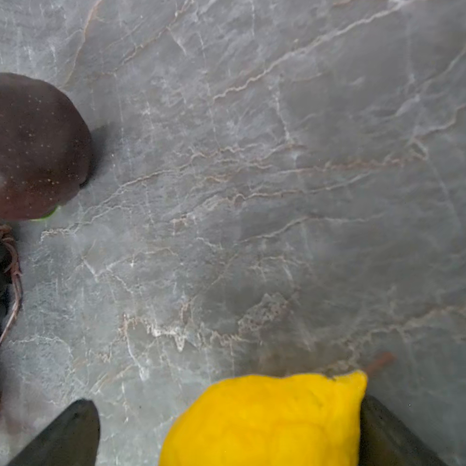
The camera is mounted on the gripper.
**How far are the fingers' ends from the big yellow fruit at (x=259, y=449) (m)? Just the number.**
0.022

